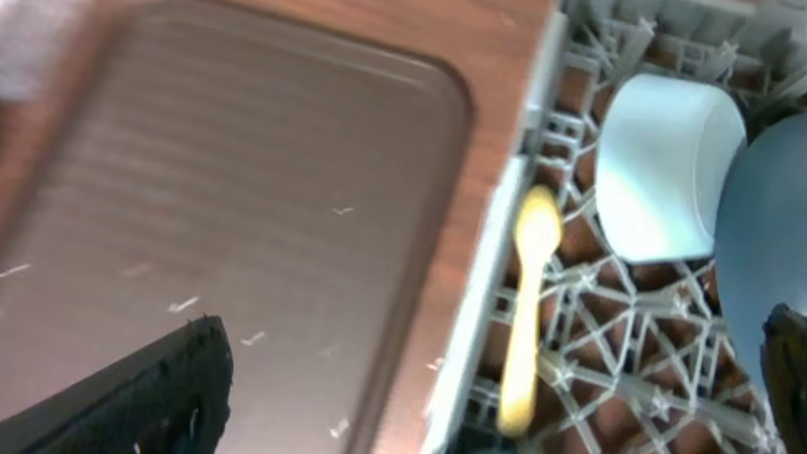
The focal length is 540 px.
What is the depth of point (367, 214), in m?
0.397
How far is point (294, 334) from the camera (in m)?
0.374
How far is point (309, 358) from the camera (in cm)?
37.0
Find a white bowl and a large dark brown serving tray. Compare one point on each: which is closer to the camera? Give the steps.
White bowl: at (674, 129), depth: about 29.4 cm
Large dark brown serving tray: at (240, 199), depth: about 39.9 cm
Depths: 29.4 < 39.9
Answer: white bowl
